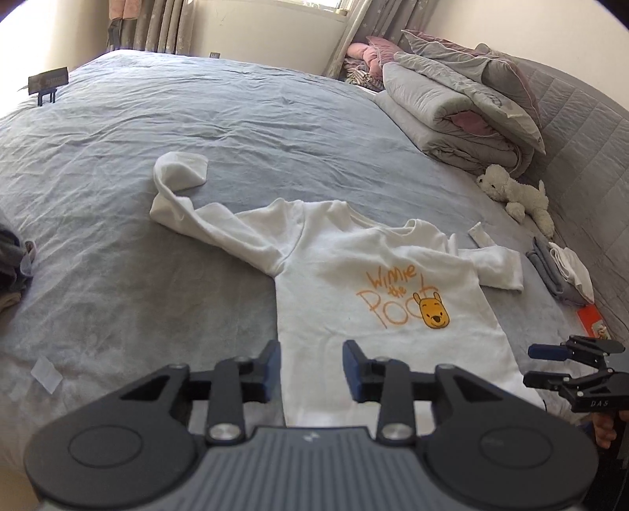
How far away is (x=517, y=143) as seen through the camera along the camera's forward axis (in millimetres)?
848

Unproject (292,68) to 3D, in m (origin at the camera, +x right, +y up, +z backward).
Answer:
(-0.152, 1.784, -2.051)

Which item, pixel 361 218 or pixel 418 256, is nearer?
pixel 418 256

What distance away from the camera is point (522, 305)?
464 millimetres

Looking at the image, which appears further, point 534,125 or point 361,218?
point 534,125

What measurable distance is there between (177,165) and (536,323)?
0.678 metres

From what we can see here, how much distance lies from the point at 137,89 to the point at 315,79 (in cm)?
89.5

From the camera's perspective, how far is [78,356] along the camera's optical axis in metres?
0.204

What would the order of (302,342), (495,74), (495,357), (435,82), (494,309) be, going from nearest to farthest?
(302,342)
(495,357)
(494,309)
(495,74)
(435,82)

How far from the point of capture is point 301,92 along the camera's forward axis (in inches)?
37.54

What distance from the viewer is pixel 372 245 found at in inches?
15.54

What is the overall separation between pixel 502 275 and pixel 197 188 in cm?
55.0

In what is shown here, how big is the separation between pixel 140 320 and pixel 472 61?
121.3cm

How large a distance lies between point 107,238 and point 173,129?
0.353m

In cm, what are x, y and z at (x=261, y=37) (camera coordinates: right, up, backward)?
(-40.3, 198.6, -182.0)

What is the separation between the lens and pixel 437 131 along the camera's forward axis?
0.822 meters

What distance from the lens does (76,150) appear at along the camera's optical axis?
1.307ft

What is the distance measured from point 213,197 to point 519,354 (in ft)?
1.764

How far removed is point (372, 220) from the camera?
0.473 m

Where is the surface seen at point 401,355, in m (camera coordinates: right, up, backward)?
(0.102, -0.088, -0.311)

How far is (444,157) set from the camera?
85.2 cm

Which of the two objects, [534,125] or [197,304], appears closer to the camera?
[197,304]

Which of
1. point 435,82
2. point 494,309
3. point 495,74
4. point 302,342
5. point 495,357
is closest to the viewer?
point 302,342
